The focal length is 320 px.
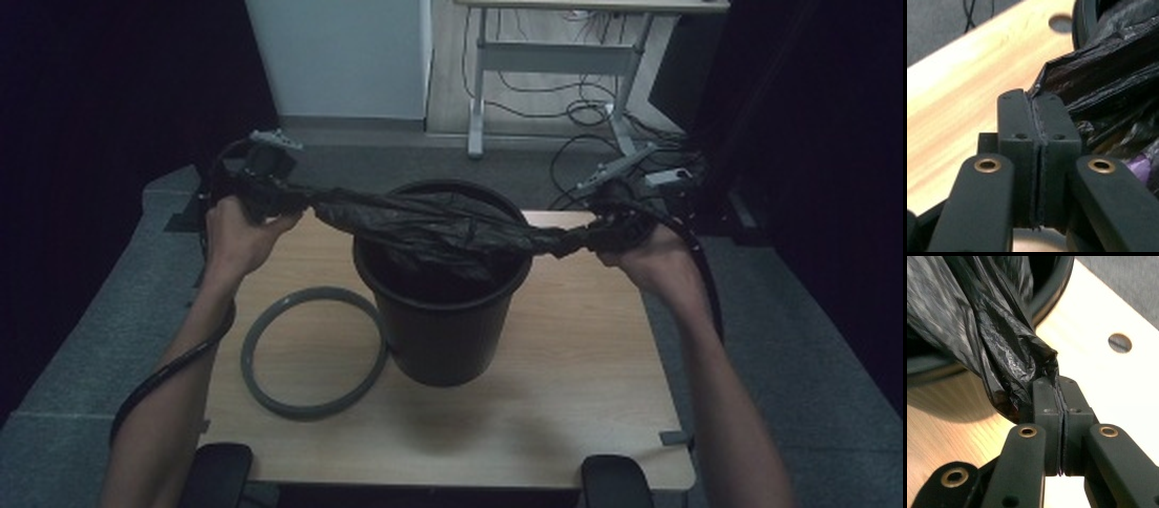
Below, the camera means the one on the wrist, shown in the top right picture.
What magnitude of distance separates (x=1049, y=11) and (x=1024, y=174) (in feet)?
1.711

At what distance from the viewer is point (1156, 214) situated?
0.210ft

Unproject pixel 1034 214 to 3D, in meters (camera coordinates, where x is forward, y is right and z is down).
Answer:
(0.089, 0.000, 0.025)

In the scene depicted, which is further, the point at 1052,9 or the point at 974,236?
the point at 1052,9

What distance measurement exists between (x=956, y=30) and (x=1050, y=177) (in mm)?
1410

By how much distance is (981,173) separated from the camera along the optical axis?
0.074 metres

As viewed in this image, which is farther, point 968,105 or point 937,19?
point 937,19

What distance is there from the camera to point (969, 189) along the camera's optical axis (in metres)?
0.069

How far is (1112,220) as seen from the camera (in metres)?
0.062

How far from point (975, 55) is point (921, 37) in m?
0.972

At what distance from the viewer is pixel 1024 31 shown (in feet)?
1.746

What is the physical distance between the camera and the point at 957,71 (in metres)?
0.482

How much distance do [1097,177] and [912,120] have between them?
0.403 meters

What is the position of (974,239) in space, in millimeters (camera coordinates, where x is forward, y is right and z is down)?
(55, -10, 20)

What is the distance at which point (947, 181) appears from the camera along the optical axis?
39.5 centimetres

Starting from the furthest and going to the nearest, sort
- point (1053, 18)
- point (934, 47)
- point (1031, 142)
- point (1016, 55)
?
point (934, 47)
point (1053, 18)
point (1016, 55)
point (1031, 142)

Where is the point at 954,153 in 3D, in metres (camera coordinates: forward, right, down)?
(0.414, -0.103, 0.037)

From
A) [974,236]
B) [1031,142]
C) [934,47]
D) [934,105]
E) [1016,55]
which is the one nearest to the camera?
[974,236]

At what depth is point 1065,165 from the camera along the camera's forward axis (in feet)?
0.288

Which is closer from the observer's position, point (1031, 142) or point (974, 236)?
point (974, 236)

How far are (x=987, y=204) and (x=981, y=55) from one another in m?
0.460

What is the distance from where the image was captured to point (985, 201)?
65 millimetres
